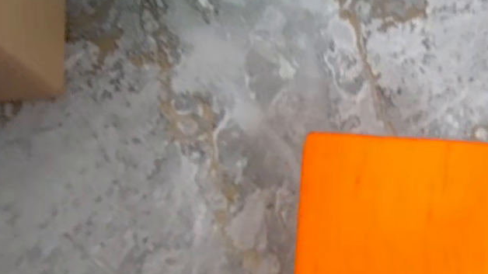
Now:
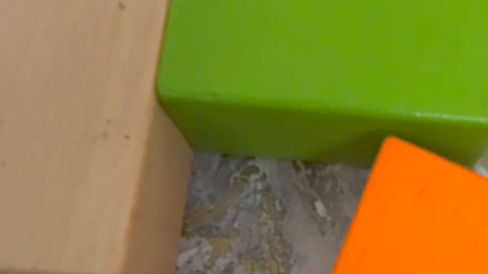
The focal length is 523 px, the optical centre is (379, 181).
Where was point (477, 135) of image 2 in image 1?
out of view
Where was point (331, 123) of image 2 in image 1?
out of view
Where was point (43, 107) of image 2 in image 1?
out of view
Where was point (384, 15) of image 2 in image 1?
out of view
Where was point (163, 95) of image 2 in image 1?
out of view
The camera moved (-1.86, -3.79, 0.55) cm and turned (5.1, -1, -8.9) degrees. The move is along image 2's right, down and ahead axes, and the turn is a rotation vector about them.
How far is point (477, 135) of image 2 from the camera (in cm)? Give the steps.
Same point in image 1: out of view, so can't triangulate
Depth by eye ≈ 9.4 cm
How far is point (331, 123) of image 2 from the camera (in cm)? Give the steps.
Same point in image 1: out of view, so can't triangulate
Depth by eye ≈ 9.2 cm
